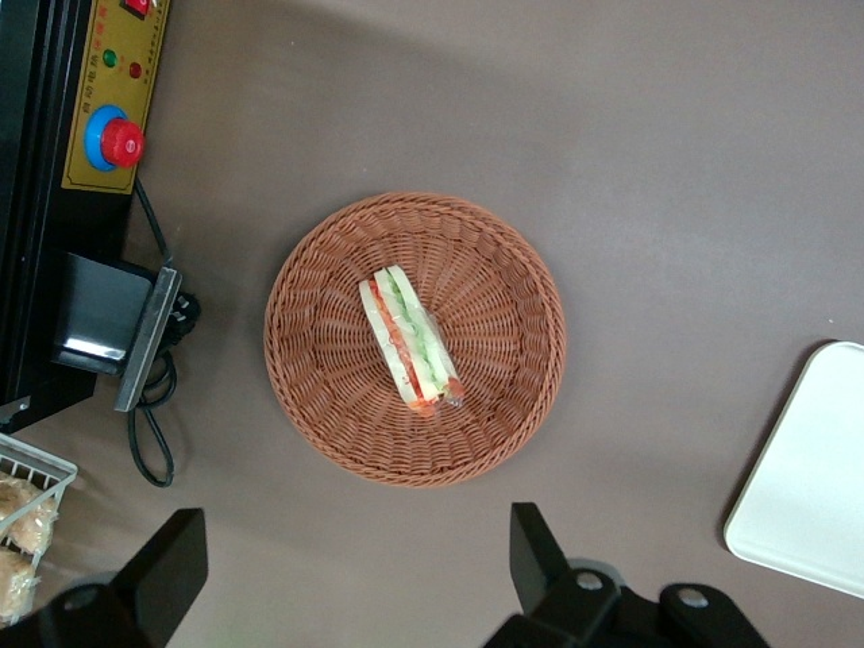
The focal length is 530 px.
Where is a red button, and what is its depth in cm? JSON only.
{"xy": [115, 135], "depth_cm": 45.0}
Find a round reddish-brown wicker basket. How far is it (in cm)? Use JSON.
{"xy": [313, 397], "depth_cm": 55.0}
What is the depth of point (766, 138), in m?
0.509
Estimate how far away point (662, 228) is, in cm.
53.0
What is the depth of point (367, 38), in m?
0.505
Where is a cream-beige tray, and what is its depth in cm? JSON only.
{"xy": [810, 493], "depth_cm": 57.8}
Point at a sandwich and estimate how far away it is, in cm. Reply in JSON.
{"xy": [408, 339], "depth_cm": 47.0}
